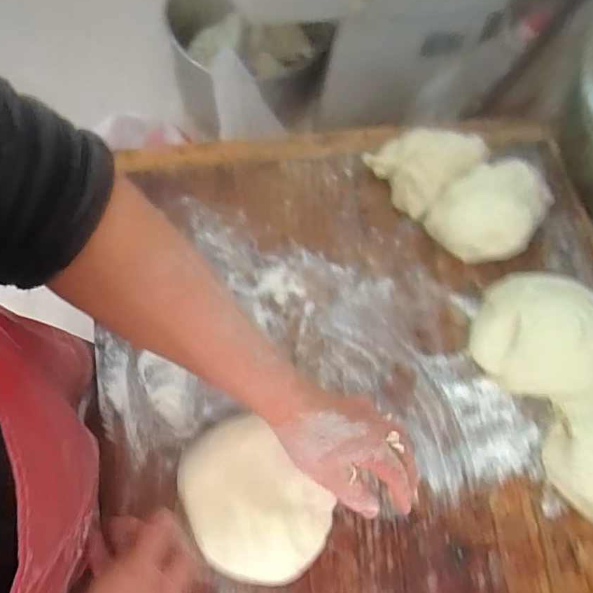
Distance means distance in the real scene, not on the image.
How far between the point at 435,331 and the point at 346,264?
12.0 centimetres

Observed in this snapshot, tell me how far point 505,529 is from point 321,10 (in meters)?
0.914

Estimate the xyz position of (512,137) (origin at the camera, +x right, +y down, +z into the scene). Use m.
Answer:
(0.245, -0.183, 0.637)

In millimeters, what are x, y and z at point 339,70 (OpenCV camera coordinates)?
(80, -488, 1122)

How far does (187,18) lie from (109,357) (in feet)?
2.916

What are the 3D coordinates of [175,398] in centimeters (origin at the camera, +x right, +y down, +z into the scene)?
(-12.8, 10.8, 47.4)

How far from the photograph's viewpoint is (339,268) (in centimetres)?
55.4

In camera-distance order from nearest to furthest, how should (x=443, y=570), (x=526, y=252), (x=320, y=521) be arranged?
(x=320, y=521)
(x=443, y=570)
(x=526, y=252)

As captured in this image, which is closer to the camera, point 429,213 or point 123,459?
point 123,459

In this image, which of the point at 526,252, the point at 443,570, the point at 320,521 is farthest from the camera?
the point at 526,252

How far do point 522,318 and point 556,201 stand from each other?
0.590 feet

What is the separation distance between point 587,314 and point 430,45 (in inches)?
30.34

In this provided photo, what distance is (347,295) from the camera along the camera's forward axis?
546mm

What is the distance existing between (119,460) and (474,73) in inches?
42.38

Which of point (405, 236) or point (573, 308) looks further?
point (405, 236)

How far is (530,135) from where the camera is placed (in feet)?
2.122

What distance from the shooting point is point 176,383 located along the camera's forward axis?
1.569 ft

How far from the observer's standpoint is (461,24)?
40.71 inches

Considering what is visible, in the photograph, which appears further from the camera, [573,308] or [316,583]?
[573,308]

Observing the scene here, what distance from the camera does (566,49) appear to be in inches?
39.67

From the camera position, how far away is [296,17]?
0.988 metres

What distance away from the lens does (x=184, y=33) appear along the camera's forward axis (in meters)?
1.104

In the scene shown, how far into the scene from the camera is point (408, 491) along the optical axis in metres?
0.377
